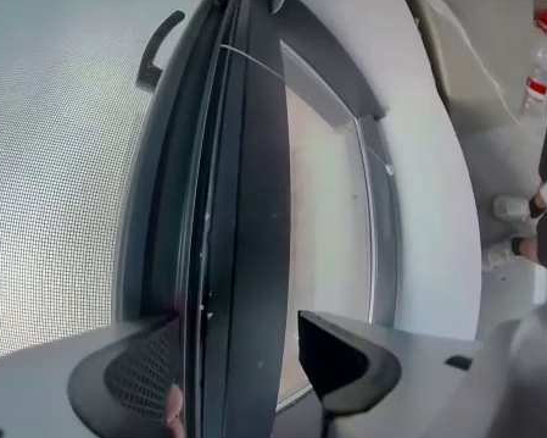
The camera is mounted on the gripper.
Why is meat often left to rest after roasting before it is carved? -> Resting helps the meat hold on to its juices when it is cut.
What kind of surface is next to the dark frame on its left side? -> A pale surface with a fine mesh pattern is to the left of the dark frame.
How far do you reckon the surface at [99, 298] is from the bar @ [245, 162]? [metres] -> ~0.17 m
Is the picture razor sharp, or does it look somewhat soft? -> It looks somewhat soft, without crisp fine detail.
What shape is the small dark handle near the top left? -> Curved, like a hook
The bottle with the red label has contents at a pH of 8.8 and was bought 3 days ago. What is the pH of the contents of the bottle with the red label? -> The contents have a pH of 8.8.
